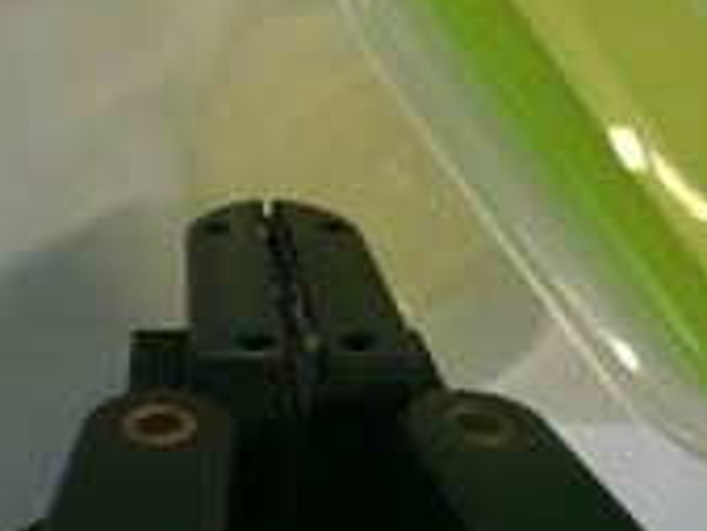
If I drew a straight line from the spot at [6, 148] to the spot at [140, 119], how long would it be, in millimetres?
They're about 18 mm apart.
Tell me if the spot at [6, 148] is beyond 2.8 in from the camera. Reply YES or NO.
YES
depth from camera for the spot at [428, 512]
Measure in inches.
Close to 2.8 in.
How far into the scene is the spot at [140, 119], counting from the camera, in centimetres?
The camera is 11.4 cm from the spot at [140, 119].
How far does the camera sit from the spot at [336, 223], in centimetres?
About 10.6 cm.
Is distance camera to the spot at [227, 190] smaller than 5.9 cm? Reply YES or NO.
NO
